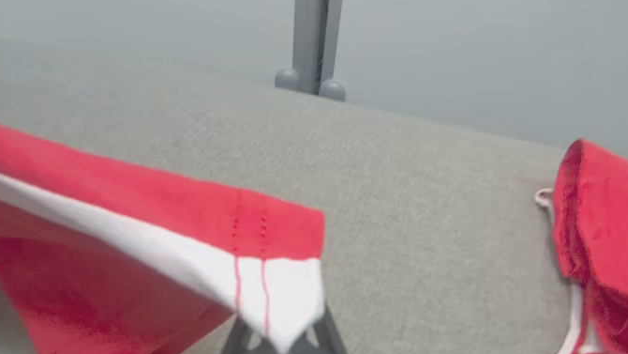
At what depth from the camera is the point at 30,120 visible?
0.318 meters

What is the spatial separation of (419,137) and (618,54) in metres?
0.383

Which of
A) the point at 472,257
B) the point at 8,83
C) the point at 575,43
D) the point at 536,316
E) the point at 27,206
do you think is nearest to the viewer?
the point at 27,206

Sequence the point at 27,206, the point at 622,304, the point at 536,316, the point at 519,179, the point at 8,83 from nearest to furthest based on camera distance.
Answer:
the point at 27,206
the point at 622,304
the point at 536,316
the point at 519,179
the point at 8,83

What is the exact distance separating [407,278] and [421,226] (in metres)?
0.044

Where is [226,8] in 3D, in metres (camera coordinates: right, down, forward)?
(-0.137, -0.254, 0.737)

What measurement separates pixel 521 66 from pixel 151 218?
64.5cm

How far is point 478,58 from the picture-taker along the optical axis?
65.6 cm

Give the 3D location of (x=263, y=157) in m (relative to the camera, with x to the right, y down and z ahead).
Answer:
(-0.034, -0.013, 0.309)

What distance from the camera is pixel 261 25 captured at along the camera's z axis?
0.738m

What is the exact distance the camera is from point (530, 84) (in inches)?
25.65

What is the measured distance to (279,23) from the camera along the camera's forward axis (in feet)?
2.393

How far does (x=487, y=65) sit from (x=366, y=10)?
0.178m

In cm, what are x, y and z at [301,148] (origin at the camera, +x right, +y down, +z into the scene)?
(-1.0, -1.9, 32.6)

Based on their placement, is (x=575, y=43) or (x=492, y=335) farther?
(x=575, y=43)

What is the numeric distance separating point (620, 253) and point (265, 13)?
0.606 metres

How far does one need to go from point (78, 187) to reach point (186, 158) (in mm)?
213

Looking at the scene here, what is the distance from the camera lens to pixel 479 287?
23.3 centimetres

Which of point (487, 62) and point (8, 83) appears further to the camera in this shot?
point (487, 62)

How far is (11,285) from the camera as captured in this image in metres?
0.140

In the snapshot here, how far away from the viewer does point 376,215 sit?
27.1 cm

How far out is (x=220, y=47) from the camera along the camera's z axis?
776 mm

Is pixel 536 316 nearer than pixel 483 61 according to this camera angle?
Yes
